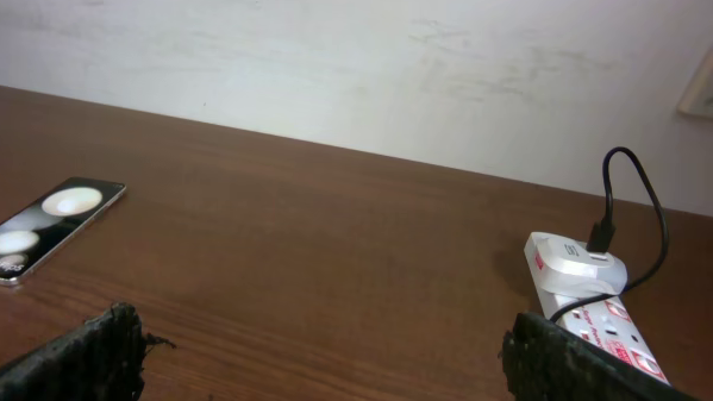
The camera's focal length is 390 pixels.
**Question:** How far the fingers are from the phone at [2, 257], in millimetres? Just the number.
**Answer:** 375

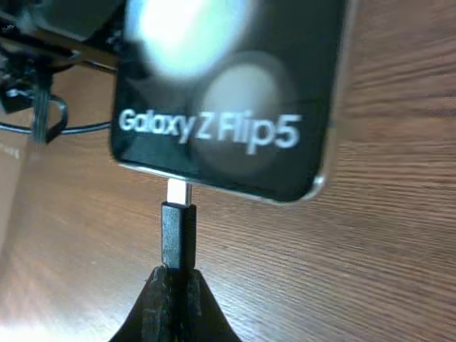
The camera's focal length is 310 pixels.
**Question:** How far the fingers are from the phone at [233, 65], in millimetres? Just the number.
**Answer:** 65

